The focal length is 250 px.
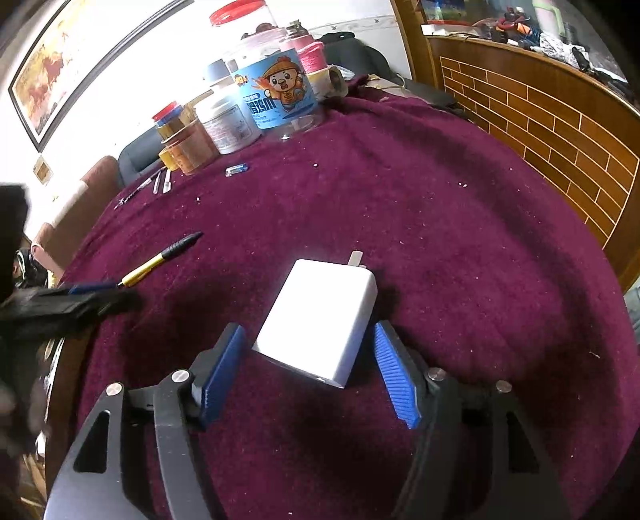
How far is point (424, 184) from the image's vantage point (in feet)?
0.572

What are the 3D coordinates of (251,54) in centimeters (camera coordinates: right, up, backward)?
(-33.5, 125.7, -106.2)

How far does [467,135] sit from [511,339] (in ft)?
0.572

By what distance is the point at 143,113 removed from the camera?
1.197 m

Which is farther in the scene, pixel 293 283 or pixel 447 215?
pixel 447 215

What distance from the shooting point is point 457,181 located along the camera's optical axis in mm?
164

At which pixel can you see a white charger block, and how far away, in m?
(320,322), 0.109 m

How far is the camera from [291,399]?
0.375 feet

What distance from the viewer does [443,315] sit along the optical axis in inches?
4.46

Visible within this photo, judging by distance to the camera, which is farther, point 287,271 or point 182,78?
point 182,78

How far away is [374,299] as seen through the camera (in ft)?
0.389

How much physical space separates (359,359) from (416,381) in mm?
48

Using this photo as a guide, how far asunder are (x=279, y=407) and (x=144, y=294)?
0.191 meters

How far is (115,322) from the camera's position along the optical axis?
0.207 meters

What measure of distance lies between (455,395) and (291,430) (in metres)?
0.082

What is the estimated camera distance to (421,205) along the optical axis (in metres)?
0.164

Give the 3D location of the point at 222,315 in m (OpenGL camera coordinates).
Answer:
(-0.060, -0.037, -0.165)

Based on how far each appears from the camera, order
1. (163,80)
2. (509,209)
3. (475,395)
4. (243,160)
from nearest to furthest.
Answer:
(475,395), (509,209), (243,160), (163,80)

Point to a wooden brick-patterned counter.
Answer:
(540, 108)
